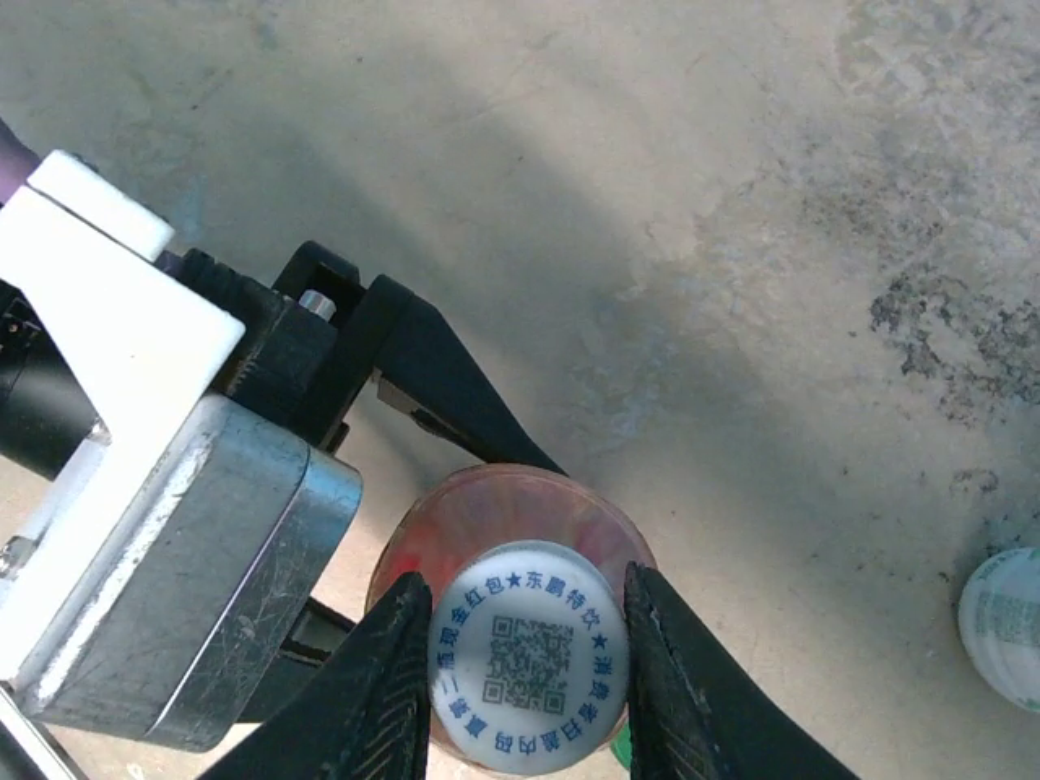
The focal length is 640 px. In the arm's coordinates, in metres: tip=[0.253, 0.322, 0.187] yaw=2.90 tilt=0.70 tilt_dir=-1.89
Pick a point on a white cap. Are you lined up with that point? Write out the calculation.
White cap: pixel (525, 647)
Spot straight below the gripper: (530, 603)
Offset right in the image ~ -0.001 m
Offset up in the image ~ -0.005 m
Image right, in the arm's axes = (cos(yaw), sin(yaw)) = (cos(2.90), sin(2.90)) = (-0.971, 0.239)
Image up, in the arm's axes = (-sin(yaw), cos(yaw)) = (-0.239, -0.971)
Move = offset right * image right + offset up * image up = -0.001 * (-0.971, 0.239) + (-0.005) * (-0.239, -0.971) = (0.002, 0.005) m
Target = tip + move = (0.253, 0.322) + (0.002, 0.005) = (0.255, 0.327) m
Length of the move = sqrt(0.002**2 + 0.005**2) = 0.005 m
Lined up (within 0.02 m)? 0.005 < 0.02, so yes
